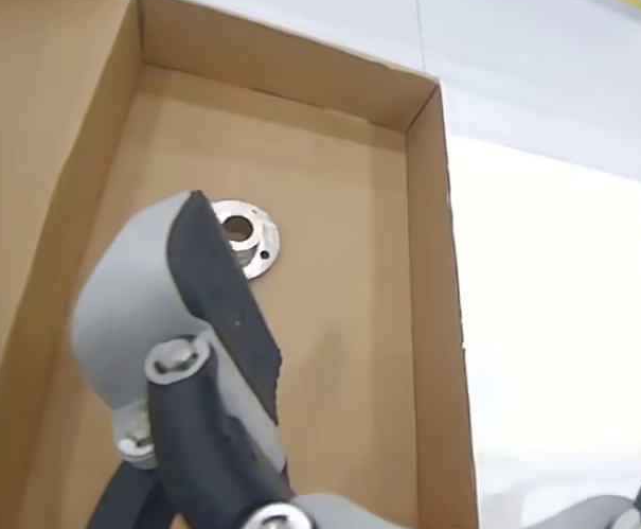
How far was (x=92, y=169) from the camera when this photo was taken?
1.074 feet

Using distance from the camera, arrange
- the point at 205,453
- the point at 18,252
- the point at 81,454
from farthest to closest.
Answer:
the point at 81,454
the point at 18,252
the point at 205,453

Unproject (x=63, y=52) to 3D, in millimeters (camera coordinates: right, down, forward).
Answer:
(-147, -122, 315)

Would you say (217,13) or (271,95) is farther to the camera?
(271,95)

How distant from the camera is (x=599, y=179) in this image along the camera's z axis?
515 millimetres

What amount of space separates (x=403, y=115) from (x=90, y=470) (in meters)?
0.314

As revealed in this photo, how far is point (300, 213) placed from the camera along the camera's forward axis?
39.1 cm

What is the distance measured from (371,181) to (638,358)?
29.7 centimetres

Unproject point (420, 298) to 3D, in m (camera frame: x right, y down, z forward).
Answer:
(0.071, 0.025, 0.366)

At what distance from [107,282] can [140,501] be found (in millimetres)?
37

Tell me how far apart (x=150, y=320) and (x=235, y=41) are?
0.314 m

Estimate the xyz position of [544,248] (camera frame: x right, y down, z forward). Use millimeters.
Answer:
(209, -13, 453)

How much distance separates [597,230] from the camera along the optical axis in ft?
1.583

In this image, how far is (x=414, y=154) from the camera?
409mm

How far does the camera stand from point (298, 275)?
37.2cm

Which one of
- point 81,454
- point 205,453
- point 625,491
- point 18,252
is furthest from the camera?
point 625,491

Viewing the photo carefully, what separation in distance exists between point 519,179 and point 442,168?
167mm

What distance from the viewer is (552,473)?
0.363 meters

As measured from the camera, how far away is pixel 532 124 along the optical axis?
4.669 feet

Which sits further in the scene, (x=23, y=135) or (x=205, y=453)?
(x=23, y=135)

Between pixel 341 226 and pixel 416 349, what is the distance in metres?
0.108

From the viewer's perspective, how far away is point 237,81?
0.391 metres

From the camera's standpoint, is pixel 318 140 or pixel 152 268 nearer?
pixel 152 268
